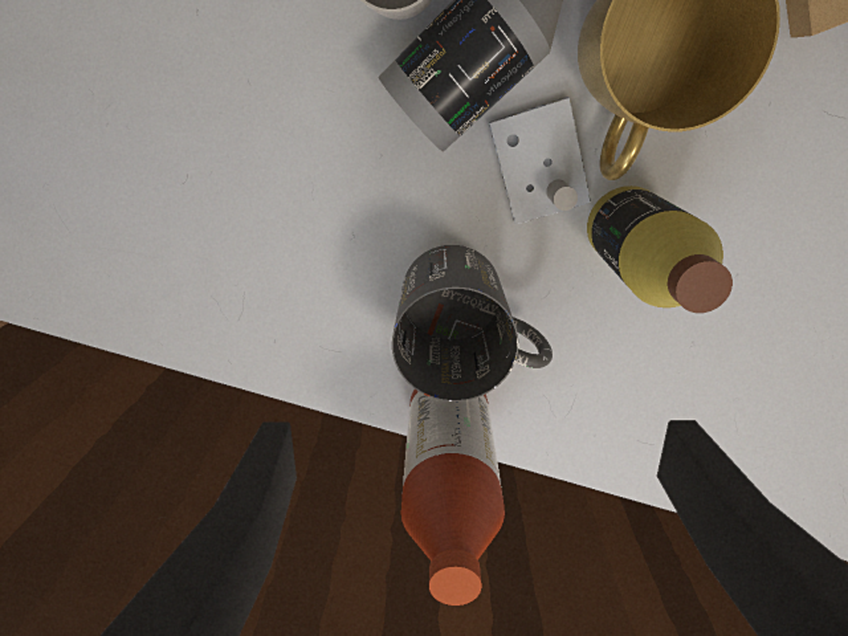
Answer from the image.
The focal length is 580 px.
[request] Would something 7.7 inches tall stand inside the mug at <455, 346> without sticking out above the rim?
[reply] No.
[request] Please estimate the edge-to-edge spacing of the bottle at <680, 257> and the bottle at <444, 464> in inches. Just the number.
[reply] 5.8
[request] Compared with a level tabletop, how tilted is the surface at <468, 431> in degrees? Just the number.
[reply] 90
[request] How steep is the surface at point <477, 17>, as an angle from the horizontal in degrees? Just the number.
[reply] 26
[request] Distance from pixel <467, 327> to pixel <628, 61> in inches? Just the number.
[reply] 8.9
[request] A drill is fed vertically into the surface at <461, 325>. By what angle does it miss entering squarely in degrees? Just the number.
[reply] 0
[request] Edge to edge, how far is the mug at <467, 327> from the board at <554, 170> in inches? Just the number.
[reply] 1.4
